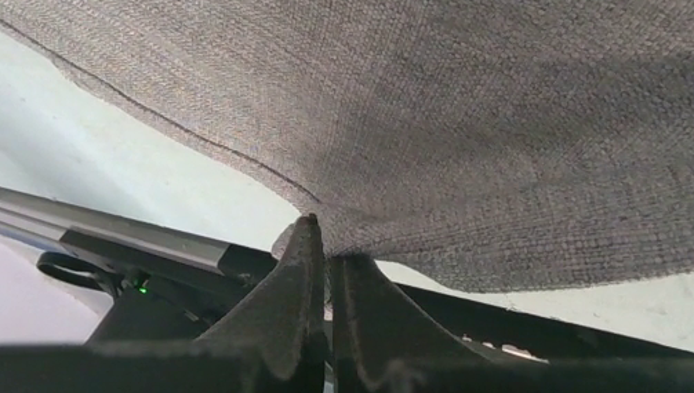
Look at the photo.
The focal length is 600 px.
> Could you tell me how far apart the surface at (x=444, y=250) and the surface at (x=660, y=348) really are in m?
Approx. 0.069 metres.
> Give me the range from the camera to the surface at (x=188, y=207). [m]
Approx. 0.249 metres.
> whats closer to the camera the surface at (x=444, y=250) or the surface at (x=4, y=54)
The surface at (x=444, y=250).
> Give an estimate of the distance between the surface at (x=4, y=54) and the surface at (x=302, y=283). [m]
Approx. 0.173 metres.
> i need the depth for the surface at (x=660, y=348)
[m]
Approx. 0.163 metres.
> Estimate how far from the lens the surface at (x=359, y=206) is. [m]
Approx. 0.160 metres.
